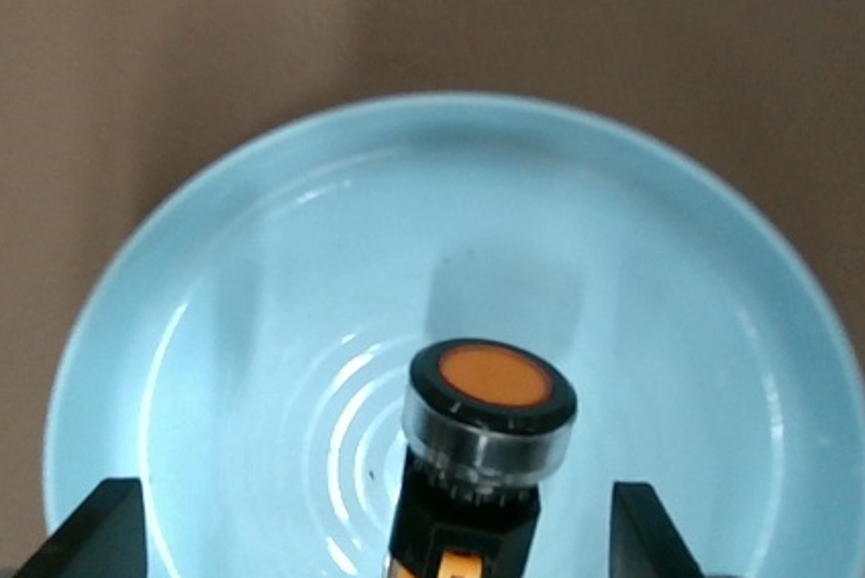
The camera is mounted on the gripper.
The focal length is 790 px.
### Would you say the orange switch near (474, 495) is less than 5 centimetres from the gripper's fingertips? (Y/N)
Y

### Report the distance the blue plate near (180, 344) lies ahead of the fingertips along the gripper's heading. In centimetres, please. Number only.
2.3

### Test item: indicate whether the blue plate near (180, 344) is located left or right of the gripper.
left

